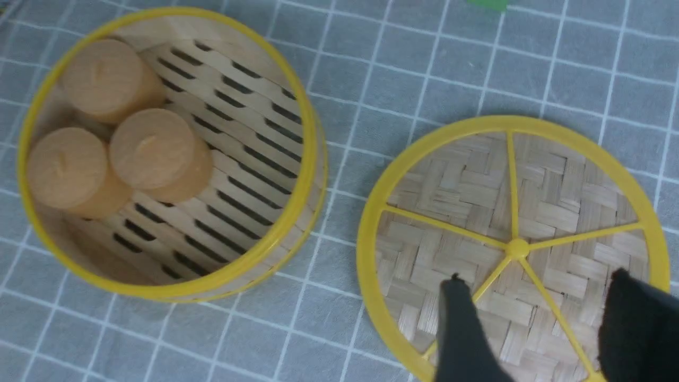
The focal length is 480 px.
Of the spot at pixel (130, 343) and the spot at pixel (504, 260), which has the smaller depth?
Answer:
the spot at pixel (504, 260)
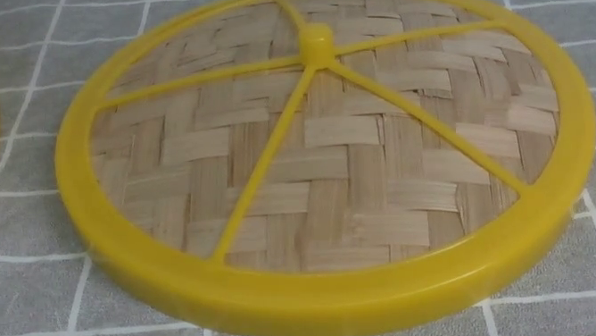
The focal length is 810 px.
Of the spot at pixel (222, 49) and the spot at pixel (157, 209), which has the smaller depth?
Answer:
the spot at pixel (157, 209)
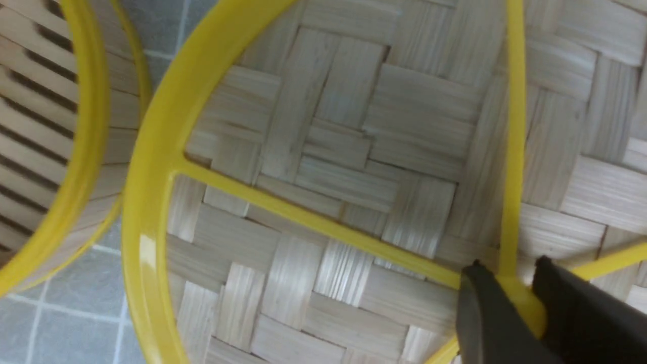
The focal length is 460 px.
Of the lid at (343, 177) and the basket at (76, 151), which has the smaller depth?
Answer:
the lid
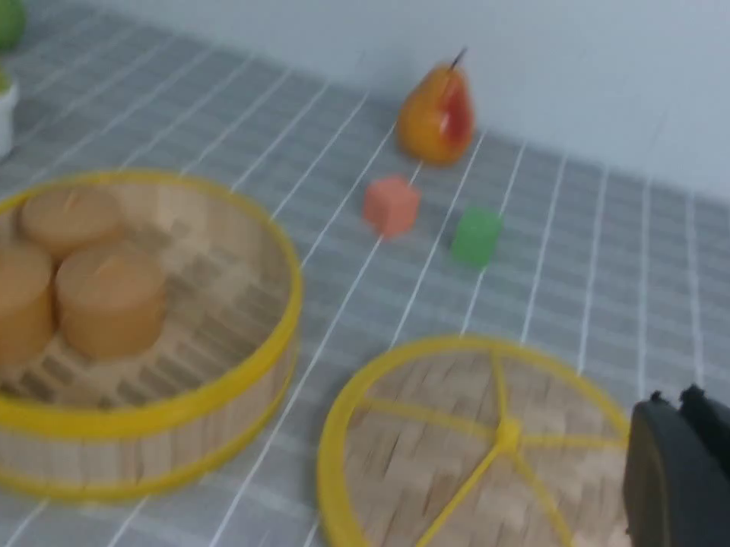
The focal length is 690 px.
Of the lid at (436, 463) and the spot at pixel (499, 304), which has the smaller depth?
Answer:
the lid at (436, 463)
